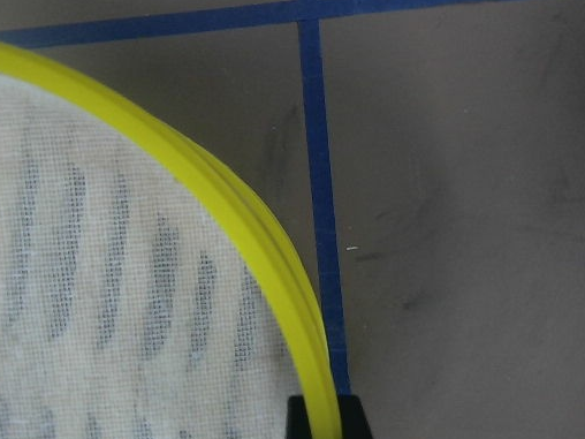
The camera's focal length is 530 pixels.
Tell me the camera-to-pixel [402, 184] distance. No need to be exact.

roughly 253 millimeters

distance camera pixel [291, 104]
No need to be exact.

roughly 253 millimeters

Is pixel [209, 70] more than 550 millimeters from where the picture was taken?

no

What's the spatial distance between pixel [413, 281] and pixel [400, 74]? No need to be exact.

roughly 98 millimeters

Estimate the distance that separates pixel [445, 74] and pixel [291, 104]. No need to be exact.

roughly 73 millimeters

